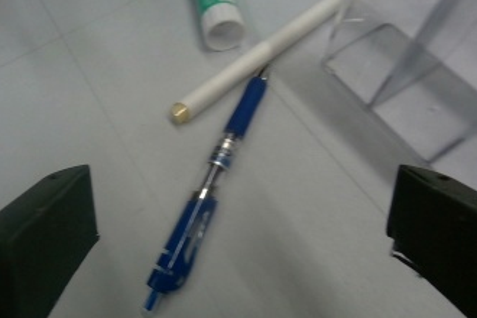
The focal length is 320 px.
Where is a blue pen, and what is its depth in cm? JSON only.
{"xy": [175, 263], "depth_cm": 14.3}
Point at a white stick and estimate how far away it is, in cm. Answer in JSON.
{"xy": [216, 87], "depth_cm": 18.4}
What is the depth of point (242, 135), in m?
0.171
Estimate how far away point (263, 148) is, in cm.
17.4
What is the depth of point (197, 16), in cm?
21.8
